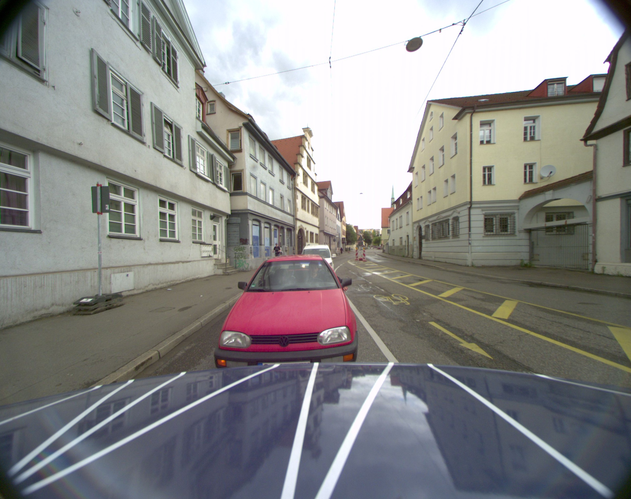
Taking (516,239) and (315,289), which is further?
(516,239)

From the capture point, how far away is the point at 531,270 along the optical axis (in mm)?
13381

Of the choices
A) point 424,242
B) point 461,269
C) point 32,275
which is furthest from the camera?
point 424,242

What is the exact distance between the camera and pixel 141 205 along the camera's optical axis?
24.1 feet

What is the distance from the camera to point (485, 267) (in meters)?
15.2

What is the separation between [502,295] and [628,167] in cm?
882

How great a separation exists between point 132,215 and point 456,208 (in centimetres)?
1954

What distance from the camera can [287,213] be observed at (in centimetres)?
2167

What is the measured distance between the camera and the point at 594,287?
27.1 feet

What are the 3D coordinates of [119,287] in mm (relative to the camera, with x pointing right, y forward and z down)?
(-5614, 6297, 1016)

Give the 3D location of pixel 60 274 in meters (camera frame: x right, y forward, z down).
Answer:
(-5.75, 4.97, 0.50)

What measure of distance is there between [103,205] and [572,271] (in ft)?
67.0

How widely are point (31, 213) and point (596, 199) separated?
65.9ft

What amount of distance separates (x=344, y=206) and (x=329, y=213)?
2143cm

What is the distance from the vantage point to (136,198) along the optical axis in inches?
283

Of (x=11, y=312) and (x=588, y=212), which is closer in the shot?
(x=11, y=312)

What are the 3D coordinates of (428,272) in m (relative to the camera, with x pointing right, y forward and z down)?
(7.35, 14.55, 1.31)

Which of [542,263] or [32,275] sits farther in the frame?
[542,263]

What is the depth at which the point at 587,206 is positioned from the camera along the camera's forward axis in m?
11.0

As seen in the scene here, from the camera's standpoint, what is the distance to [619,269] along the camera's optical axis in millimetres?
9588

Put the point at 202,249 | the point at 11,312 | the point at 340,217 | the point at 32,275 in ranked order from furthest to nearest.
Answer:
the point at 340,217, the point at 202,249, the point at 32,275, the point at 11,312

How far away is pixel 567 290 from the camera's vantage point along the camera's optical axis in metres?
8.07

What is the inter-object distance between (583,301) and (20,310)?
13773 millimetres
